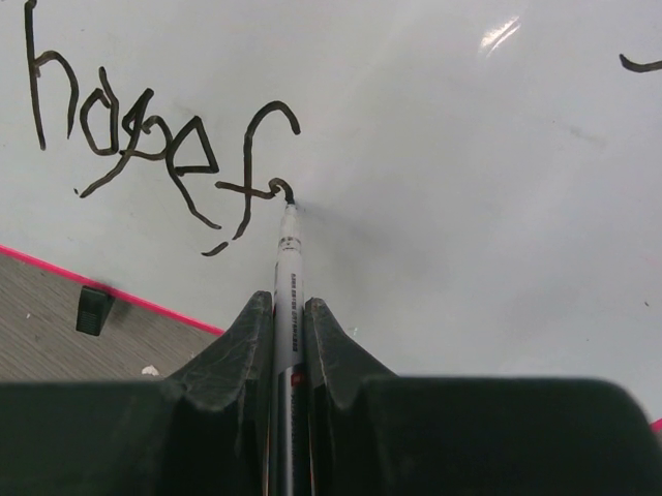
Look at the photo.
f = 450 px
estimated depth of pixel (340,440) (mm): 48
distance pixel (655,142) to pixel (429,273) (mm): 87
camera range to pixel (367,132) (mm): 159
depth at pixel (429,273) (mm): 191
